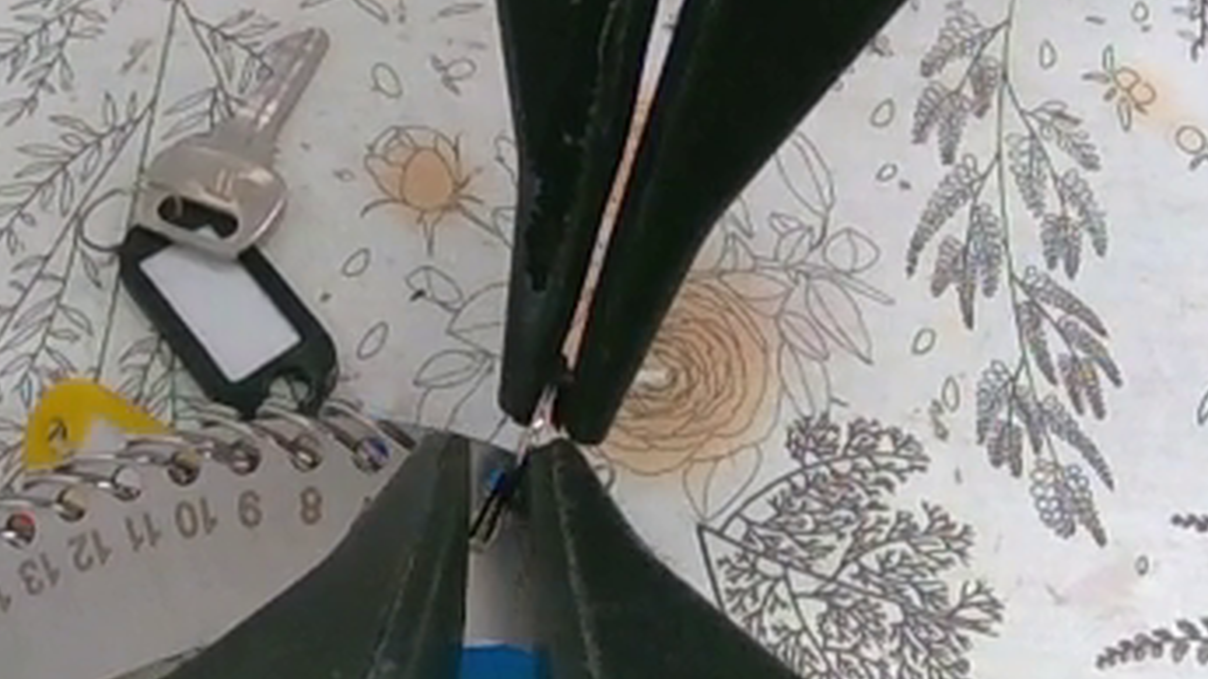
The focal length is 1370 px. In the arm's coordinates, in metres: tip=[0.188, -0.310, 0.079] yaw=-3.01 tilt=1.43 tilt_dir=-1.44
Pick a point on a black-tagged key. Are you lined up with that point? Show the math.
Black-tagged key: at (232, 323)
Spot straight below the gripper: (492, 645)
Gap right in the picture ≈ -0.044 m
Gap up in the picture ≈ 0.054 m
Picture right, in the arm's axes = (cos(yaw), sin(yaw)) = (cos(-3.01), sin(-3.01)) = (-0.991, -0.131)
Picture up, in the arm's axes = (-sin(yaw), cos(yaw)) = (0.131, -0.991)
Move = gap right * picture right + gap up * picture up = -0.044 * (-0.991, -0.131) + 0.054 * (0.131, -0.991) = (0.051, -0.048) m
Goal = tip + move = (0.188, -0.310) + (0.051, -0.048) = (0.239, -0.358) m
Distance to move = sqrt(0.051^2 + (-0.048)^2) = 0.070 m
Lined up (within 0.02 m)? 0.070 >= 0.02, so no
